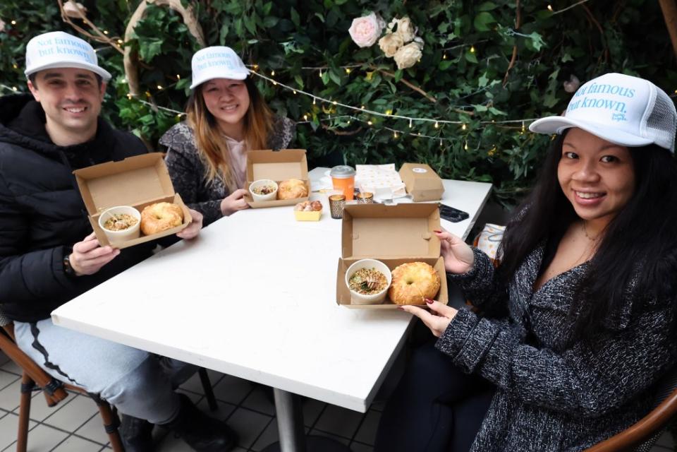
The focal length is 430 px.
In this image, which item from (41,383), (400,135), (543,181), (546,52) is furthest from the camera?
(400,135)

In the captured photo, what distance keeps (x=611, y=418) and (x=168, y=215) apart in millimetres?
1512

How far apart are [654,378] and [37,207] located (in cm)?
199

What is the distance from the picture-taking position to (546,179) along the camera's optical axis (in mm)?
1294

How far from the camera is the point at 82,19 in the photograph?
309cm

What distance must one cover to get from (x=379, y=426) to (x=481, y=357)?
0.43m

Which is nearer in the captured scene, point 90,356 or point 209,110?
point 90,356

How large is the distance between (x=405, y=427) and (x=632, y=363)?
62 cm

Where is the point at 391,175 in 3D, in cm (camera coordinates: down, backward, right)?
(-26, -219, 27)

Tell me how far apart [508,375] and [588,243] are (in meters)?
0.45

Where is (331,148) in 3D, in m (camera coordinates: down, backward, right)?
(-0.49, -2.69, -0.05)

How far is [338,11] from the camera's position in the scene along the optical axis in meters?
2.29

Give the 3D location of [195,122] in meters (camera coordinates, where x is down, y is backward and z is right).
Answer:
(-0.54, -2.24, -0.75)

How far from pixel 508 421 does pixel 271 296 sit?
0.76 m

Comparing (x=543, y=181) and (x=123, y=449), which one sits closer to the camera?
(x=543, y=181)

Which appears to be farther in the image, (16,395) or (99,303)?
(16,395)

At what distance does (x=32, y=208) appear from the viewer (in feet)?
5.19

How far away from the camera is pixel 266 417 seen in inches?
82.4

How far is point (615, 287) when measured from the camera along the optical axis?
99 cm

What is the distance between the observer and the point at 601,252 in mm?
1072

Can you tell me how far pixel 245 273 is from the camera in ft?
4.76

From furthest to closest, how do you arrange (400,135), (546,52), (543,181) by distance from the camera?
(400,135) > (546,52) > (543,181)

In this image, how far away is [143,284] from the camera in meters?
1.42
